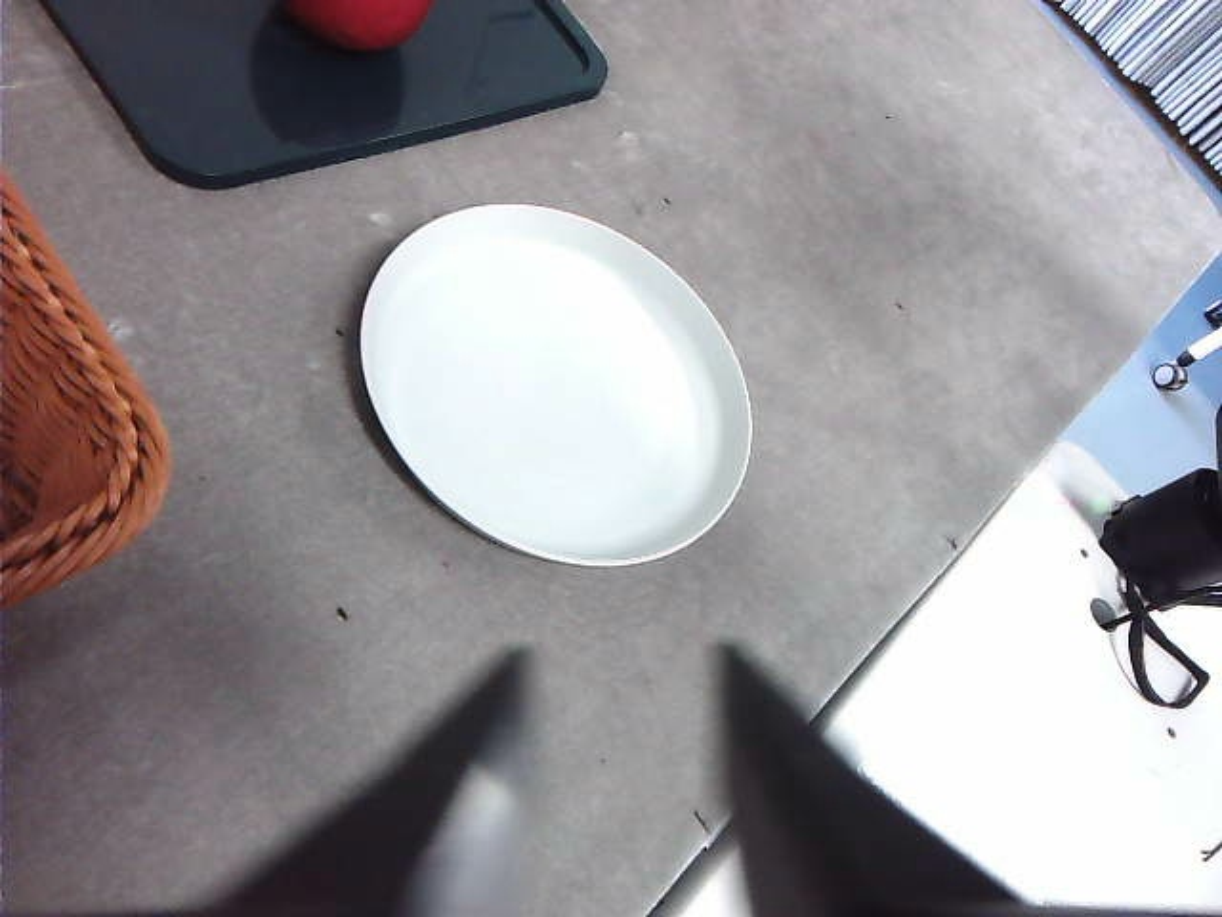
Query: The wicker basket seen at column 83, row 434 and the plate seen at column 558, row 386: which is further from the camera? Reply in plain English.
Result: Ranking the wicker basket seen at column 83, row 434 and the plate seen at column 558, row 386 by depth, the farther comes out as the plate.
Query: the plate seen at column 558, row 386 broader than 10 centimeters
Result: Yes
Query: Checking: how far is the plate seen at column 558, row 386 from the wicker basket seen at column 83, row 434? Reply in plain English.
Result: Measured in 3D, the distance from the plate seen at column 558, row 386 to the wicker basket seen at column 83, row 434 is 19.5 centimeters.
